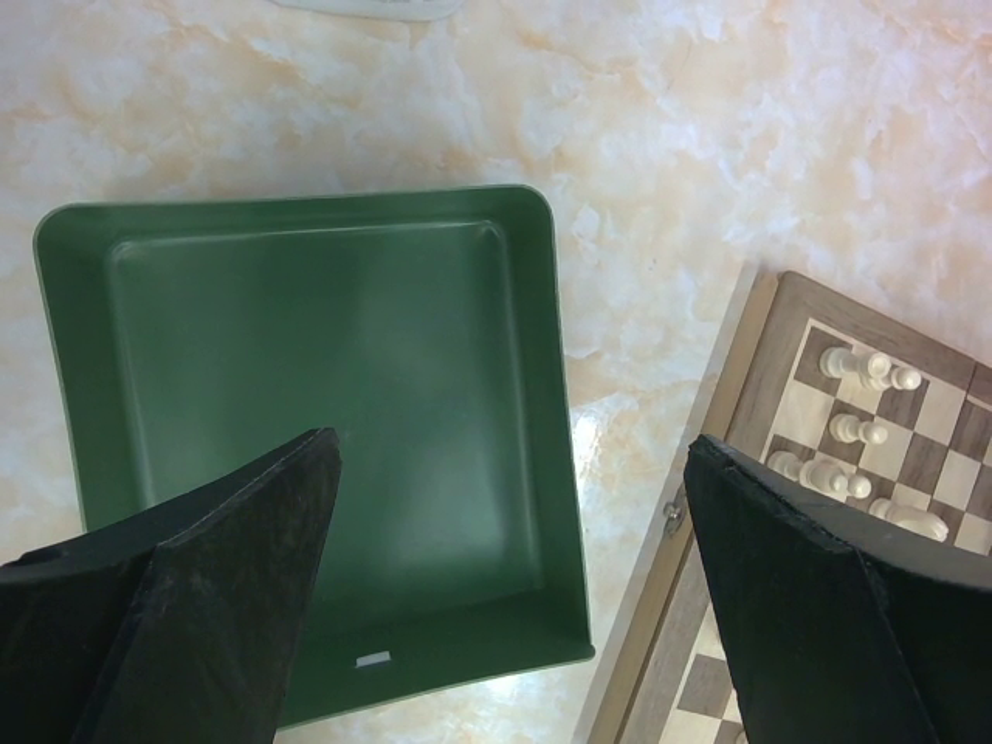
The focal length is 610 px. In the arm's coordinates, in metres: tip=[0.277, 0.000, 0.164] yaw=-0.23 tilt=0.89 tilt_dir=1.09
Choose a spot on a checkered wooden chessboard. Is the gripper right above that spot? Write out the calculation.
Checkered wooden chessboard: at (932, 464)
Going straight down, the gripper lands at: (422, 408)
Offset right in the image: about 0.293 m
Offset up in the image: about -0.038 m
Image right, in the arm's axes = (cos(yaw), sin(yaw)) = (cos(-0.23), sin(-0.23)) = (0.974, -0.228)
Image up, in the arm's axes = (-sin(yaw), cos(yaw)) = (0.228, 0.974)
Move = offset right * image right + offset up * image up = 0.293 * (0.974, -0.228) + (-0.038) * (0.228, 0.974) = (0.277, -0.104) m
New position = tip + move = (0.277, 0.000) + (0.277, -0.104) = (0.554, -0.104) m
Length of the move = sqrt(0.277^2 + (-0.104)^2) = 0.296 m
Lined up (within 0.02 m)? 0.296 >= 0.02, so no
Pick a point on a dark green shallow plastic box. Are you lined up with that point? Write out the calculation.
Dark green shallow plastic box: at (222, 329)
Going straight down, the gripper lands at: (422, 408)
Offset right in the image: about -0.088 m
Offset up in the image: about 0.037 m
Image right, in the arm's axes = (cos(yaw), sin(yaw)) = (cos(-0.23), sin(-0.23)) = (0.974, -0.228)
Image up, in the arm's axes = (-sin(yaw), cos(yaw)) = (0.228, 0.974)
Move = offset right * image right + offset up * image up = -0.088 * (0.974, -0.228) + 0.037 * (0.228, 0.974) = (-0.077, 0.056) m
New position = tip + move = (0.277, 0.000) + (-0.077, 0.056) = (0.200, 0.056) m
Length of the move = sqrt((-0.077)^2 + 0.056^2) = 0.095 m
Lined up (within 0.02 m)? 0.095 >= 0.02, so no
